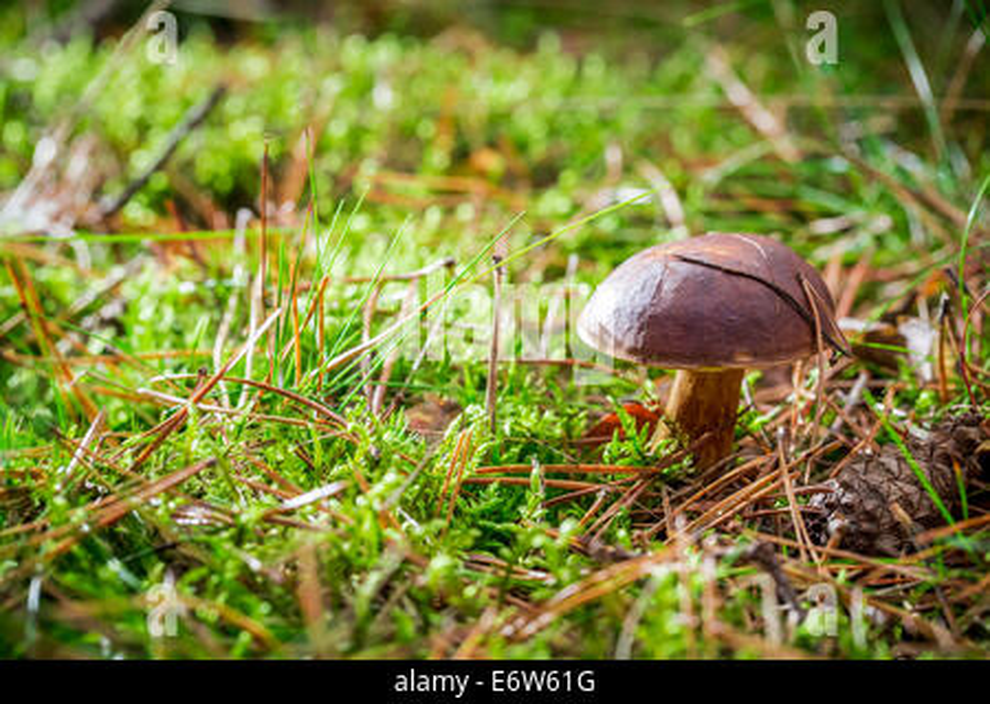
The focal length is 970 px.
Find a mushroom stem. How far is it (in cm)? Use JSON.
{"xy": [707, 410], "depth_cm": 27.4}
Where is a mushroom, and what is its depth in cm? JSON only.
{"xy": [711, 324], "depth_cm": 24.1}
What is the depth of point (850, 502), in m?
0.250
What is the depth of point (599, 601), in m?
0.219
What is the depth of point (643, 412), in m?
0.290
